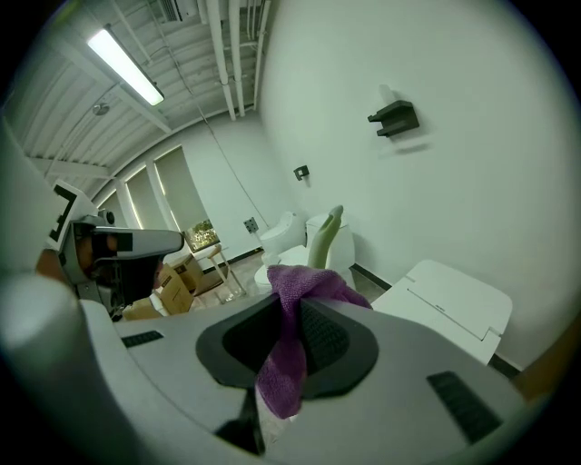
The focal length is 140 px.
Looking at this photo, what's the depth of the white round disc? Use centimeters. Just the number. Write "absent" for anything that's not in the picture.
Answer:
absent
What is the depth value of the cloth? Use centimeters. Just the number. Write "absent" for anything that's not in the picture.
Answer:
9.2
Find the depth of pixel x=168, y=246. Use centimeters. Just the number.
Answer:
12.7
